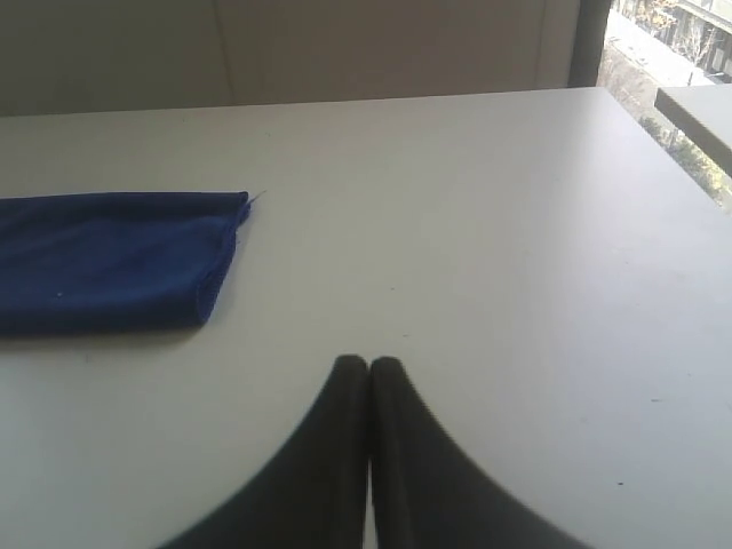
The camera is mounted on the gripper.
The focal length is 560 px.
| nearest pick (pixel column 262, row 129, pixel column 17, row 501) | pixel column 17, row 501 |
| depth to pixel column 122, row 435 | 12 inches |
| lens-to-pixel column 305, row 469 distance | 3 inches |
